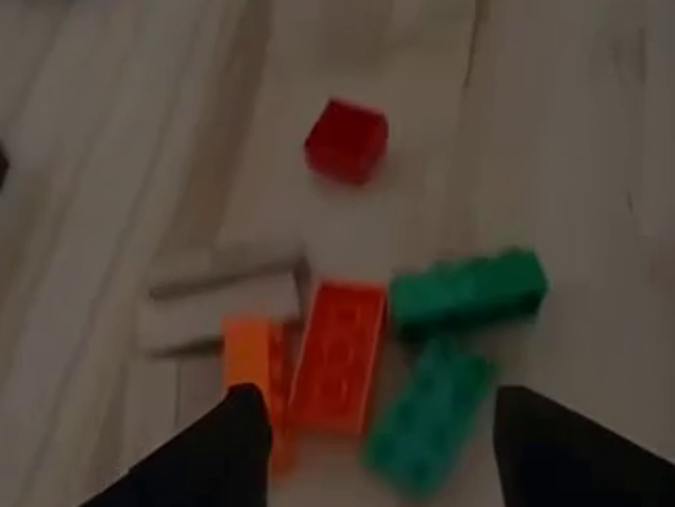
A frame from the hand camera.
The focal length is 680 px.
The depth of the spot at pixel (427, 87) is 0.379 meters.
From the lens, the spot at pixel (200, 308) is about 0.312 meters away.
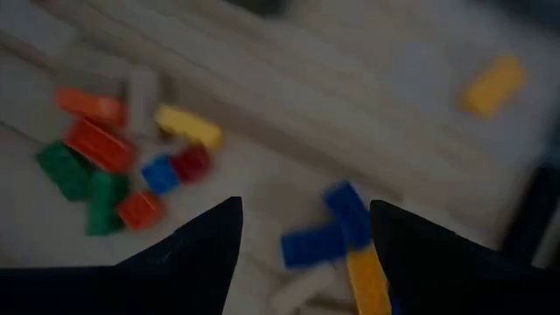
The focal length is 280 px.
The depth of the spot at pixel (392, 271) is 0.089 meters.
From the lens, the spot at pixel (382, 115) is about 0.320 meters away.
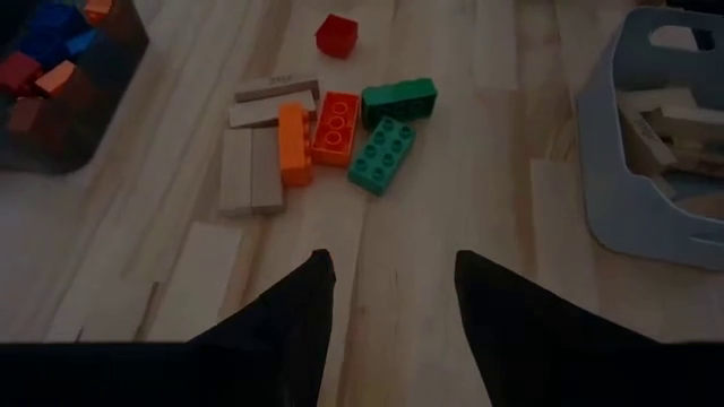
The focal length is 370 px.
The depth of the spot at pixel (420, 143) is 0.332 meters.
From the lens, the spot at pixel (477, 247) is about 0.291 meters away.
